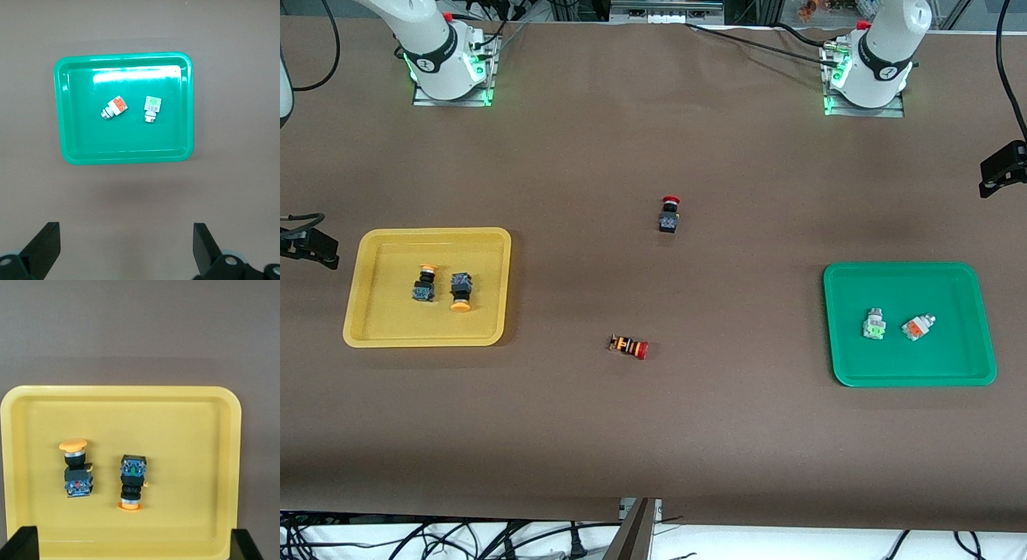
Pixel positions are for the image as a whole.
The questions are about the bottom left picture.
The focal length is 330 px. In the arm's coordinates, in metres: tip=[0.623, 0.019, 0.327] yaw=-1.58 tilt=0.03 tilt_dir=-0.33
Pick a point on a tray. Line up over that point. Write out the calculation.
Tray: pixel (184, 528)
Where the gripper would land: (147, 438)
Error right in the image ≈ 0.054 m
Error up in the image ≈ -0.143 m
Image right, in the arm's axes = (cos(yaw), sin(yaw)) = (cos(-1.58), sin(-1.58)) = (-0.009, -1.000)
Image up, in the arm's axes = (-sin(yaw), cos(yaw)) = (1.000, -0.009)
Move = error right · image right + error up · image up = 0.054 · (-0.009, -1.000) + (-0.143) · (1.000, -0.009) = (-0.143, -0.053) m
New position = tip + move = (0.623, 0.019) + (-0.143, -0.053) = (0.480, -0.034) m
Distance to move = √((-0.143)² + (-0.053)²) = 0.153 m
Lined up already (within 0.02 m)? 0.153 ≥ 0.02, so no
